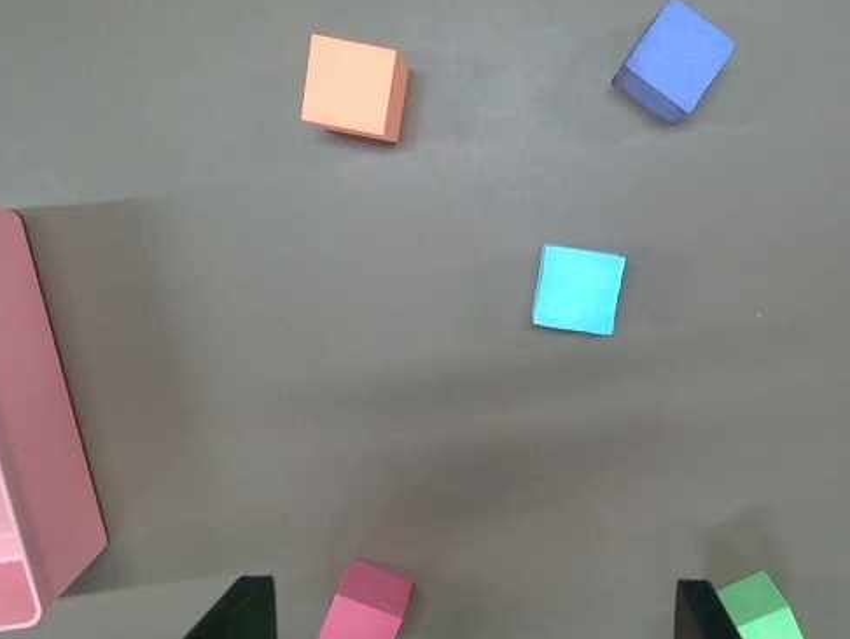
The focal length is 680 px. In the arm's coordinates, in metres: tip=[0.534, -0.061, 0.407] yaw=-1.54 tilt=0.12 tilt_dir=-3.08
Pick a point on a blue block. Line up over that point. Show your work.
Blue block: at (681, 51)
Where the gripper would land: (507, 311)
Error right in the image ≈ 0.129 m
Error up in the image ≈ 0.192 m
Image right, in the arm's axes = (cos(yaw), sin(yaw)) = (cos(-1.54), sin(-1.54)) = (0.031, -1.000)
Image up, in the arm's axes = (-sin(yaw), cos(yaw)) = (1.000, 0.031)
Move = error right × image right + error up × image up = 0.129 × (0.031, -1.000) + 0.192 × (1.000, 0.031) = (0.196, -0.123) m
Target = tip + move = (0.534, -0.061) + (0.196, -0.123) = (0.730, -0.184) m
Distance to move = √(0.196² + (-0.123)²) = 0.231 m
Lined up before the move (within 0.02 m)? 0.231 ≥ 0.02, so no
